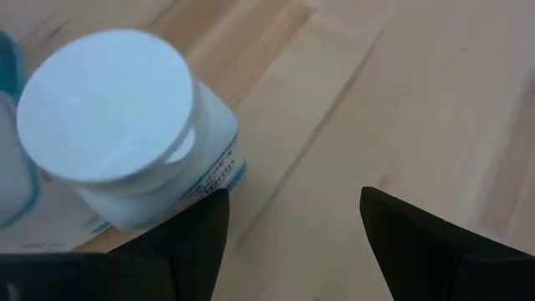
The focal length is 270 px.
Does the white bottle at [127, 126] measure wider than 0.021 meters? Yes
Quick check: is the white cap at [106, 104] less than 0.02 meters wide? No
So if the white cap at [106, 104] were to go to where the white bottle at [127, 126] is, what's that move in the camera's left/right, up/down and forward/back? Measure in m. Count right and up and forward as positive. 0.006, -0.005, -0.002
